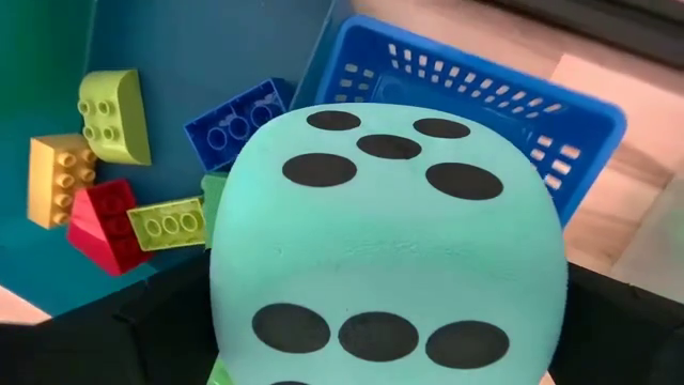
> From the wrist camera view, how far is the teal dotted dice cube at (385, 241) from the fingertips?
approximately 4.2 cm
